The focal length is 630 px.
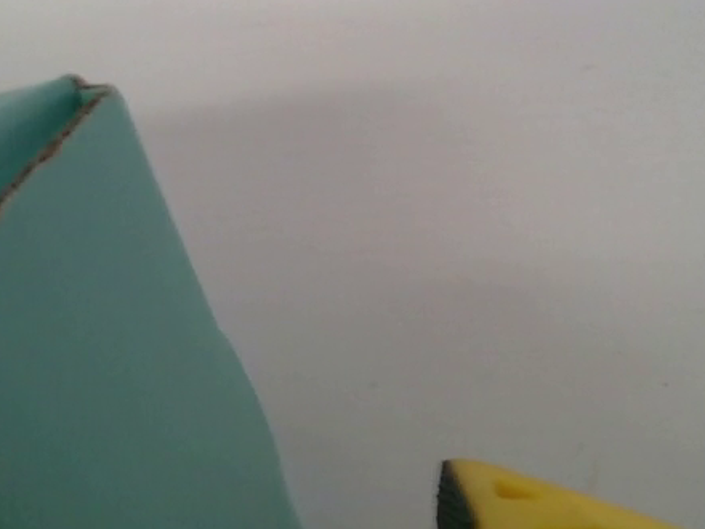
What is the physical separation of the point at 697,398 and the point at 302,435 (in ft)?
0.290

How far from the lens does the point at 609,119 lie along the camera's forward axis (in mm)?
172

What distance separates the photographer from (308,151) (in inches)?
7.03

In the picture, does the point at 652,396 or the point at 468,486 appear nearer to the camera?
the point at 468,486

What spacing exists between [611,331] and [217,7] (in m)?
0.158

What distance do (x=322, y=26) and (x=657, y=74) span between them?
0.325ft

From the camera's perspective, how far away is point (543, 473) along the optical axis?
0.451ft

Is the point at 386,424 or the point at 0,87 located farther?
the point at 0,87

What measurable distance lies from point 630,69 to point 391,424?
11.9 cm

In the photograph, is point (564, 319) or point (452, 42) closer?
point (564, 319)

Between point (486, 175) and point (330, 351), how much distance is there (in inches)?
2.47

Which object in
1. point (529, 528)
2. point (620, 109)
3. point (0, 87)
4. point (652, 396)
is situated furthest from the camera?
point (0, 87)

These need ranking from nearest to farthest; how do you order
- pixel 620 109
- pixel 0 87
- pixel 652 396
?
1. pixel 652 396
2. pixel 620 109
3. pixel 0 87

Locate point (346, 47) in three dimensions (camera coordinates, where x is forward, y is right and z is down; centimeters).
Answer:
(19.3, -0.2, -6.7)

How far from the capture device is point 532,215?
0.534 ft

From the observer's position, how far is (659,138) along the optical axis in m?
0.168

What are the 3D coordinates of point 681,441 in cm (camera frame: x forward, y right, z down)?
(13.7, 7.1, 3.8)

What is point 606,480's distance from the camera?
5.34 inches

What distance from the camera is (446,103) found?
180 millimetres

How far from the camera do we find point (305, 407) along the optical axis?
5.85 inches

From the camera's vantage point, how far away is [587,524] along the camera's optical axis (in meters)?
0.073

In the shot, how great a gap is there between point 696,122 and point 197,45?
0.487 ft

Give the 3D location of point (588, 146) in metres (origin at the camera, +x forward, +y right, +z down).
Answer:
(0.169, 0.063, -0.031)
